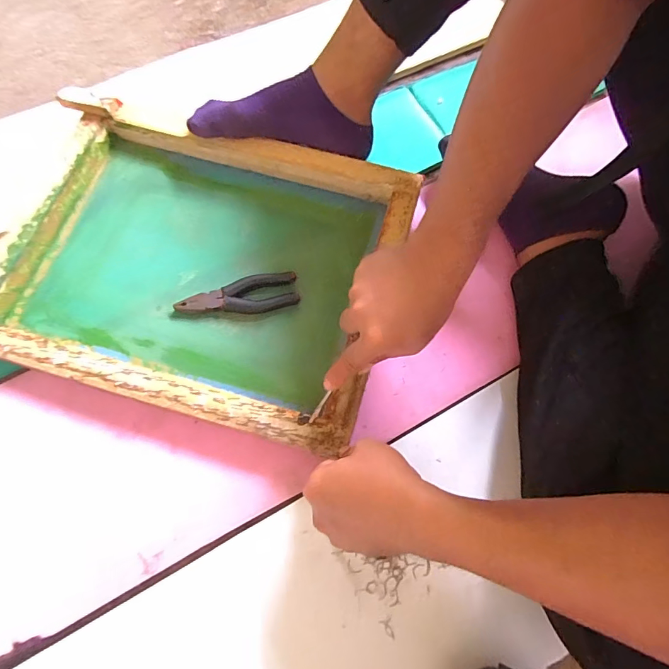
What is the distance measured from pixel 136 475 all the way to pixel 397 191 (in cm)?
44.9

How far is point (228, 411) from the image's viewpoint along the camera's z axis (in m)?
0.436

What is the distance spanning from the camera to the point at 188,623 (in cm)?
43.2

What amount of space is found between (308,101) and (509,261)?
319 millimetres

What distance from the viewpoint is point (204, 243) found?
1.785ft

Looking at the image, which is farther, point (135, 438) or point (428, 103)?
point (428, 103)

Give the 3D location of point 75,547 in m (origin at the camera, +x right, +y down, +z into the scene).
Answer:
(-0.259, 0.214, 0.419)

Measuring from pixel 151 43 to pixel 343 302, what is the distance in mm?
552

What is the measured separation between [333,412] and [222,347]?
0.158 metres

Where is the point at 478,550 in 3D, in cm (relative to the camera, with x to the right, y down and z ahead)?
(9.7, 14.5, 28.1)

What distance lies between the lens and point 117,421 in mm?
462

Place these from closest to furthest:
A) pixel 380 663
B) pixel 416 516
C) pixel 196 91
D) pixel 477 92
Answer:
pixel 416 516
pixel 477 92
pixel 380 663
pixel 196 91

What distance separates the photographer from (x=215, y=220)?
1.827 ft

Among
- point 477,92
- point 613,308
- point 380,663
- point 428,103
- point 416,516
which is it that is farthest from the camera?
point 428,103

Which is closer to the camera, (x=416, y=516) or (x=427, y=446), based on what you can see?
(x=416, y=516)

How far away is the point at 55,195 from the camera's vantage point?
52.1cm

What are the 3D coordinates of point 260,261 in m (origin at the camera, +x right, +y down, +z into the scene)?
(-0.095, -0.093, 0.536)

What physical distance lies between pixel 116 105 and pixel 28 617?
59.3 cm

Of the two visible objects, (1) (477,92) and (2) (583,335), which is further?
(2) (583,335)

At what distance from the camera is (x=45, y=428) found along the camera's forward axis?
0.461m

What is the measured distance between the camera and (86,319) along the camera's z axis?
499mm

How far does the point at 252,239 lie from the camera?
0.549 m

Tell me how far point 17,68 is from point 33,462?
1.984 ft
